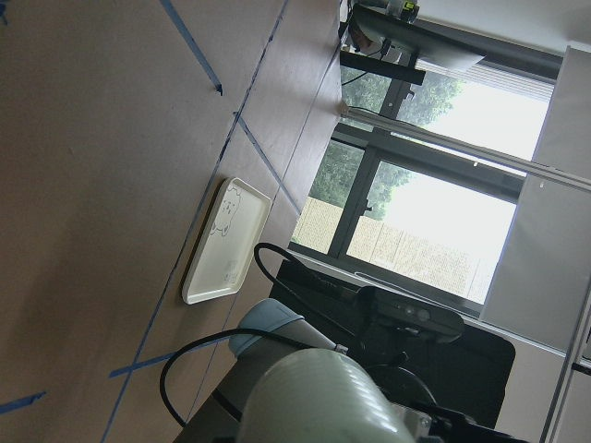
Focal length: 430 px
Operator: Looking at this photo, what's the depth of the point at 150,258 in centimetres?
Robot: 54.6 centimeters.
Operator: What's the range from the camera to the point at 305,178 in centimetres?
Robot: 129.0 centimeters.
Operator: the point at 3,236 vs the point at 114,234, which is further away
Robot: The point at 114,234.
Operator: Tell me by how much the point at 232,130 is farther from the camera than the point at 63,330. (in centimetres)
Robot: 22.6 centimeters.
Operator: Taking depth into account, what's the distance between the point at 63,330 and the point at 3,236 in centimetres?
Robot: 14.5 centimeters.
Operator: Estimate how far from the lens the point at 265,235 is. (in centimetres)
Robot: 107.4 centimeters.
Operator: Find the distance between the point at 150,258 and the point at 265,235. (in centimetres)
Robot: 53.8 centimeters.
